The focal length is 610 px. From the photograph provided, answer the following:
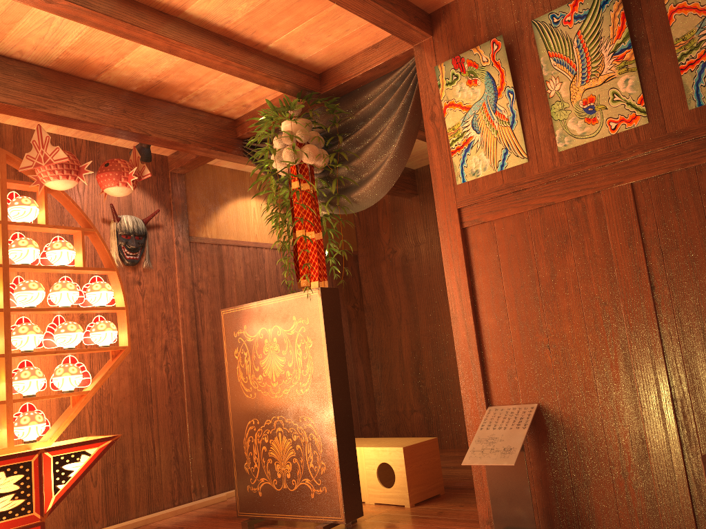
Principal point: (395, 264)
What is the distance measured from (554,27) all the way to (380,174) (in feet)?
3.81

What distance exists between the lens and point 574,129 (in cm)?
259

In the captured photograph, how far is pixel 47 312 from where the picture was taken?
3.15 meters

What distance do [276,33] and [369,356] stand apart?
3499mm

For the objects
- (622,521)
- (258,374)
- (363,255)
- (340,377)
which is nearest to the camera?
(622,521)

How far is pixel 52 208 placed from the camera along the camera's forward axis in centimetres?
384

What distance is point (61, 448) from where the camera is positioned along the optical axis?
9.60ft

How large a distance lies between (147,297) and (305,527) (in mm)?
1969

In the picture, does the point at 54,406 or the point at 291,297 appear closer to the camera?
the point at 291,297

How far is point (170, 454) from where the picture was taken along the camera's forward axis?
13.6ft

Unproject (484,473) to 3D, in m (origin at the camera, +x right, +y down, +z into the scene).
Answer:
(0.41, 0.96, 2.79)

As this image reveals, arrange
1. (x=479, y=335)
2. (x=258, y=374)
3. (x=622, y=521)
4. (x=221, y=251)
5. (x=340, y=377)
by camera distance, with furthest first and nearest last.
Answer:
1. (x=221, y=251)
2. (x=258, y=374)
3. (x=340, y=377)
4. (x=479, y=335)
5. (x=622, y=521)

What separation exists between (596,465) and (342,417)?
129 cm

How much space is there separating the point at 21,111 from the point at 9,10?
1.84 feet

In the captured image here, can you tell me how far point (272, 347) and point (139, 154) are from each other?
1.32 metres

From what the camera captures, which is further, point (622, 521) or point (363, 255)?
point (363, 255)

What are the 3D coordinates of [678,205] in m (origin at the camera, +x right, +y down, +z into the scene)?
(1.09, -0.23, 2.35)

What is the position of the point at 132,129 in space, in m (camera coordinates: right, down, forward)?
(-1.50, -0.77, 3.47)

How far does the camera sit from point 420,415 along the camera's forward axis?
5.50 meters

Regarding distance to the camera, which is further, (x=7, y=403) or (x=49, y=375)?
(x=49, y=375)

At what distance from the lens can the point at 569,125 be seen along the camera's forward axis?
103 inches

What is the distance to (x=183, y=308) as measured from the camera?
4412 mm

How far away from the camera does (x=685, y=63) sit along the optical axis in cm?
232
